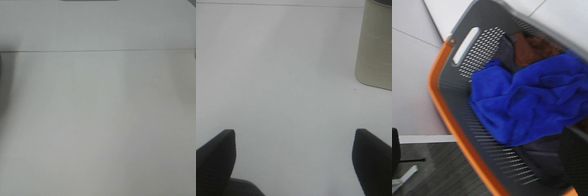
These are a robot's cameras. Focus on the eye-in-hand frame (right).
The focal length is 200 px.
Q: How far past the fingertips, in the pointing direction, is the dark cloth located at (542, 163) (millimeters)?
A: roughly 223 mm
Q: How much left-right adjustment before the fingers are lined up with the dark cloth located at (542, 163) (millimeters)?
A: 129 mm to the right
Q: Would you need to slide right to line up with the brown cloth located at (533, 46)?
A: yes
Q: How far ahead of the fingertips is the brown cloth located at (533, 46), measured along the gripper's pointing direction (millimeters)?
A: roughly 385 mm
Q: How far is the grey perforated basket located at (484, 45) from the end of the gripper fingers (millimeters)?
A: roughly 437 mm
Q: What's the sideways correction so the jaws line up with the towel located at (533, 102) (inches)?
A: 4.8 in to the right
